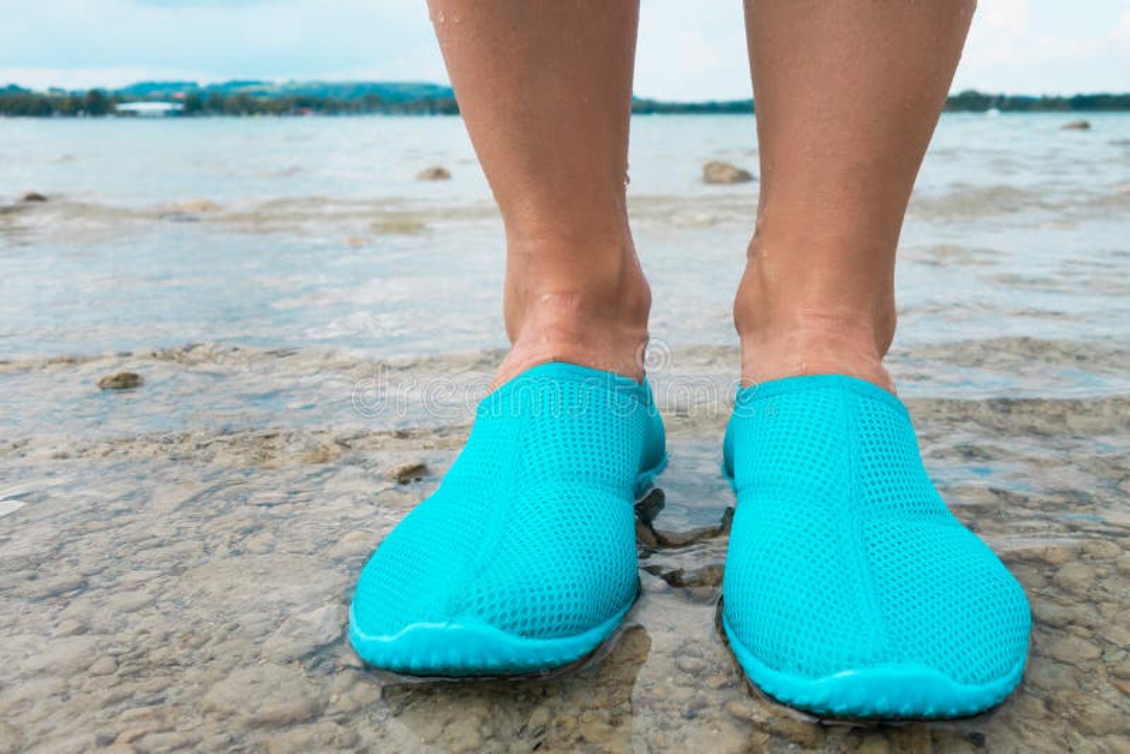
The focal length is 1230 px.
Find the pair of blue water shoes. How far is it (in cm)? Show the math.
Location: (790, 566)
Edge pixels: (400, 527), (1016, 583)
Size in pixels = sqrt((1016 - 400)^2 + (583 - 527)^2) = 619 px
True size ≈ 20.5 cm
Distance = focal length * true size / size in pixels = 1230 * 20.5 / 619 = 40.7 cm
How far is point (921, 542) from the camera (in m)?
0.411
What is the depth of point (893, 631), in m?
0.370
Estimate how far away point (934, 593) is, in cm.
38.7
